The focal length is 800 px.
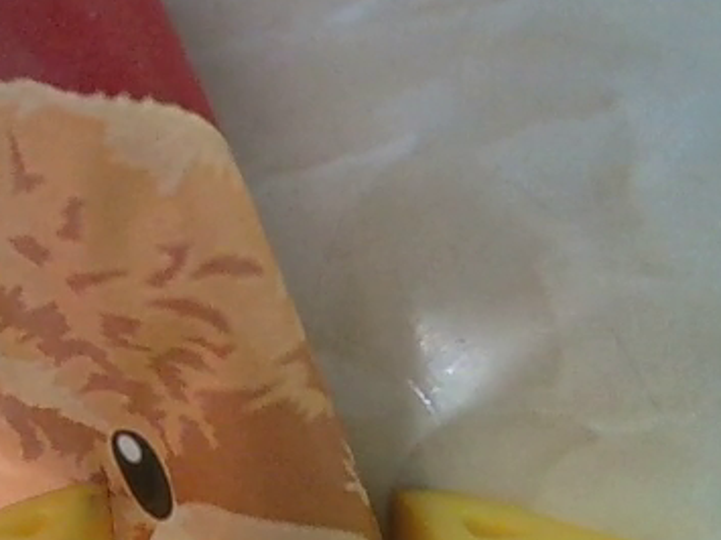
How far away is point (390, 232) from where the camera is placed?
7.5cm

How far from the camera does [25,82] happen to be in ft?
0.21

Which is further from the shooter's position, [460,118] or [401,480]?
[401,480]

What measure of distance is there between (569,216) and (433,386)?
23 millimetres

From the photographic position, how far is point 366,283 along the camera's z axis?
0.258 ft

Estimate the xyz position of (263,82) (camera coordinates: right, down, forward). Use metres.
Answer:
(-0.009, -0.017, 0.070)

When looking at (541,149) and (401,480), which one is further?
(401,480)

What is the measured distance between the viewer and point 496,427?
84 millimetres

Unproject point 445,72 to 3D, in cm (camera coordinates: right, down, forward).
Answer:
(0.7, -1.6, 6.6)

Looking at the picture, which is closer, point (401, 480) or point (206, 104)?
point (206, 104)

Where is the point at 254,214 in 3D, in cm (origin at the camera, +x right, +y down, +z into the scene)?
(-1.0, -0.5, 7.1)

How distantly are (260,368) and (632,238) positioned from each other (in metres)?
0.03

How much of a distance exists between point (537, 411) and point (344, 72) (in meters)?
0.04

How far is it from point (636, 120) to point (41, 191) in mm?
50

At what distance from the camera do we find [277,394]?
7.4cm

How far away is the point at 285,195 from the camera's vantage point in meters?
0.07

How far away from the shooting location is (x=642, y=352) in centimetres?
7.6

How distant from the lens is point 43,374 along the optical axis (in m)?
0.08

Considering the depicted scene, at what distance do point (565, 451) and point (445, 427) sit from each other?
0.039 feet

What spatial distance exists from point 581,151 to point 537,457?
3.4 cm

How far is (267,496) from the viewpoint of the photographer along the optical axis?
0.249ft
